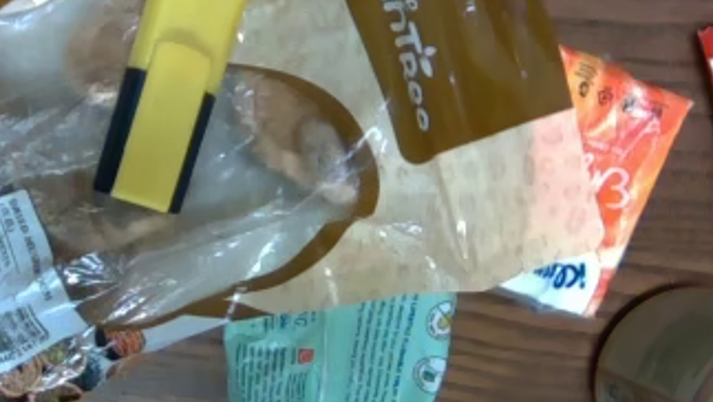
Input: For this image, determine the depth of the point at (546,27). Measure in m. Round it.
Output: It's roughly 0.23 meters from the lens.
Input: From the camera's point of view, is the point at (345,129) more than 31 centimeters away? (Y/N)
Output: N
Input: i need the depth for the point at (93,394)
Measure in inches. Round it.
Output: Somewhere near 9 inches.
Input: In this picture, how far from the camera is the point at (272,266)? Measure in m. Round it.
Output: Looks like 0.21 meters.
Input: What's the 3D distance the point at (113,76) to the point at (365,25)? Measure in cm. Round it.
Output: 7 centimeters
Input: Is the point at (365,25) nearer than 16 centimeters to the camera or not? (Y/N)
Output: N
